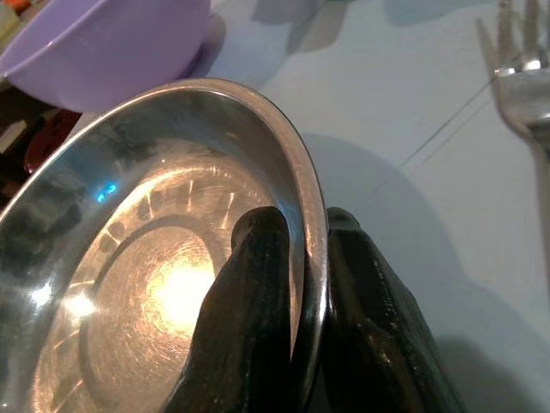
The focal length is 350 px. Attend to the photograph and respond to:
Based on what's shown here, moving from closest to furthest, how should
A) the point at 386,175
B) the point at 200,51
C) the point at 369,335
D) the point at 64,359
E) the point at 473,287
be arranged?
the point at 369,335, the point at 473,287, the point at 386,175, the point at 64,359, the point at 200,51

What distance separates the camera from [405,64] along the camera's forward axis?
13.3 cm

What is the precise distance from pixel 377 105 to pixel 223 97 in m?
0.058

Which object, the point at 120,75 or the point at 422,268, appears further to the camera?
the point at 120,75

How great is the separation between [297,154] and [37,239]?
0.133 m

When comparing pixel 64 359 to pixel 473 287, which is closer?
pixel 473 287

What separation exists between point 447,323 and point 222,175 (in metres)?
0.095

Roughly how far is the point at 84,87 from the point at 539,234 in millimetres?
194

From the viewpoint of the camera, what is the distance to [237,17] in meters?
0.228

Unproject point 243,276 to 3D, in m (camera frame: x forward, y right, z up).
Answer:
(0.066, -0.006, -0.014)

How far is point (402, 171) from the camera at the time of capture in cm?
11.3

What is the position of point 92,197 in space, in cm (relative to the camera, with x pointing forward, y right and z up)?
(16.5, -8.6, 0.2)

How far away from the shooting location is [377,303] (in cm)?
6.1

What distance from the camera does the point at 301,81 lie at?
0.157 m

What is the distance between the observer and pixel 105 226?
167mm

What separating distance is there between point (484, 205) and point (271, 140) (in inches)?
2.48

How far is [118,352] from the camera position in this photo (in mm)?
129

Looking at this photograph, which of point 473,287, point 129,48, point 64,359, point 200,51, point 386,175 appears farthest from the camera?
point 200,51

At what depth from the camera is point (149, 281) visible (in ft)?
0.454

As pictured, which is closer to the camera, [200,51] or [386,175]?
[386,175]

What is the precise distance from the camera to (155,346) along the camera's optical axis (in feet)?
0.397

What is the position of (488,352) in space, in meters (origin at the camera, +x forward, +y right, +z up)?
(0.079, 0.049, -0.034)

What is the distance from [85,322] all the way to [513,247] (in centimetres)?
15.7
